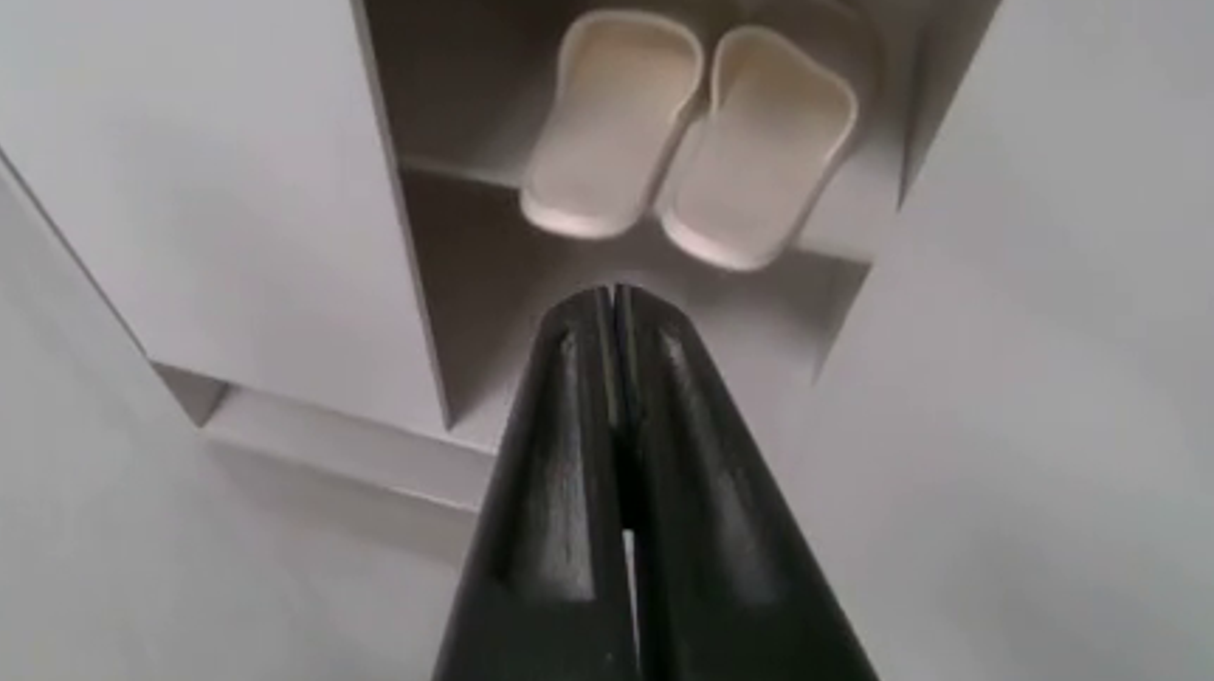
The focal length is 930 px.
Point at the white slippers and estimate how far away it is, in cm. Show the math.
Location: (756, 142)
Opposite edges: (559, 87), (851, 146)
Apparent size = √((851 - 559)² + (146 - 87)²) = 298 px
Actual size ≈ 18.1 cm
Distance from the camera = focal length · actual size / apparent size = 930 · 18.1 / 298 = 56.5 cm
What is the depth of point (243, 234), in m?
0.569
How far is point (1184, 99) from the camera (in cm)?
28.2
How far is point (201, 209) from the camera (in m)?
0.557
